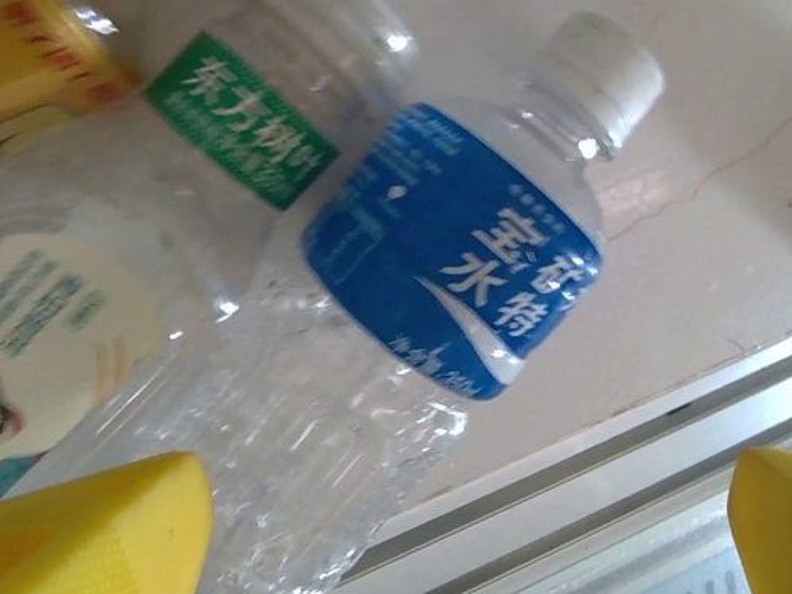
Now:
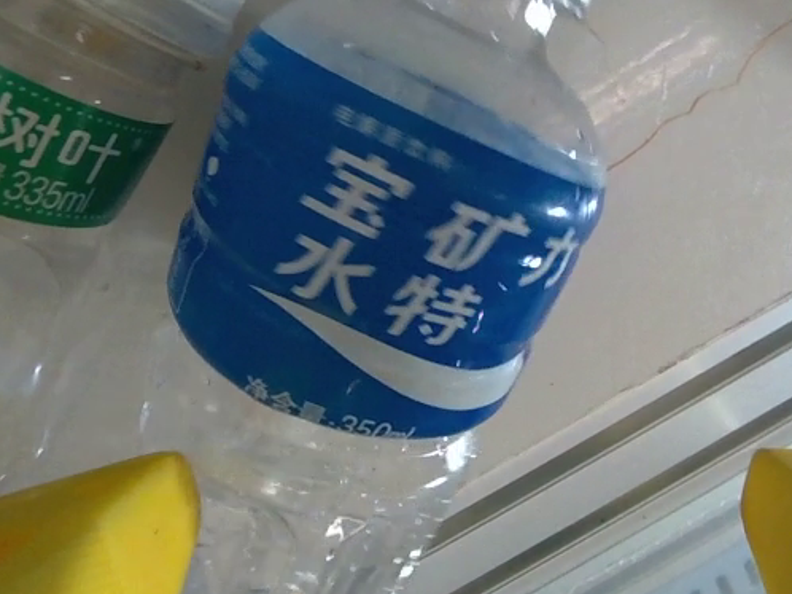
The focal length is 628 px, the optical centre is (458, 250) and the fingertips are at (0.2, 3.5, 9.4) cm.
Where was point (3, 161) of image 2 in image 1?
[261, 156]
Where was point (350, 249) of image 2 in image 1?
[494, 267]
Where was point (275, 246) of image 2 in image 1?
[446, 255]
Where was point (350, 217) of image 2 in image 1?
[500, 249]
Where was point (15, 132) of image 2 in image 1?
[274, 140]
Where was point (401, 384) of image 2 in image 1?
[490, 359]
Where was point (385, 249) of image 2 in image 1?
[513, 272]
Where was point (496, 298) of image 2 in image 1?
[549, 315]
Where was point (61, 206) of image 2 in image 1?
[278, 192]
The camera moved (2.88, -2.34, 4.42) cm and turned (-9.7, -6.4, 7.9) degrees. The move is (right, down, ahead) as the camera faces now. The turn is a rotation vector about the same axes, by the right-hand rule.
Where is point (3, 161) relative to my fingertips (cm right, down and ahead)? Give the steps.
In image 1: (261, 156)
Lens distortion: small
With the camera's turn undone = (261, 156) rotated by (9.7, 6.4, -7.9) degrees = (312, 72)
Parallax in x = 312 - 3 = 309 px
Pixels from centre = 312 - 458 = -146 px
Depth = (focal length * move right - pixels from centre * move ahead) / parallax = (628 * 2.88 - (-146) * 4.42) / 309 = (1808.64 - (-645.32)) / 309 = 2453.96 / 309 = 7.9 cm
Right of the camera = (x - centre x) * depth / focal length = (3 - 458) * 7.9 / 628 = -5.7 cm
Down from the camera = (y - centre y) * depth / focal length = (161 - 250) * 7.9 / 628 = -1.1 cm
Offset = (right, down, depth) - fingertips = (-5.7, -1.1, 7.9) - (0.2, 3.5, 9.4) = (-5.9, -4.6, -1.5) cm
Is that point where the fingertips would close? no
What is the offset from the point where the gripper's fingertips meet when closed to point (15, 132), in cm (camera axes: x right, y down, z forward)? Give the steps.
In image 1: (274, 140)
Lens distortion: small
With the camera's turn undone = (274, 140) rotated by (9.7, 6.4, -7.9) degrees = (321, 53)
Parallax in x = 321 - 15 = 306 px
Pixels from centre = 321 - 458 = -137 px
Depth = (focal length * move right - pixels from centre * move ahead) / parallax = (628 * 2.88 - (-137) * 4.42) / 306 = (1808.64 - (-605.54)) / 306 = 2414.18 / 306 = 7.9 cm
Right of the camera = (x - centre x) * depth / focal length = (15 - 458) * 7.9 / 628 = -5.6 cm
Down from the camera = (y - centre y) * depth / focal length = (132 - 250) * 7.9 / 628 = -1.5 cm
Offset = (right, down, depth) - fingertips = (-5.6, -1.5, 7.9) - (0.2, 3.5, 9.4) = (-5.8, -5.0, -1.5) cm
Is that point where the fingertips would close? no
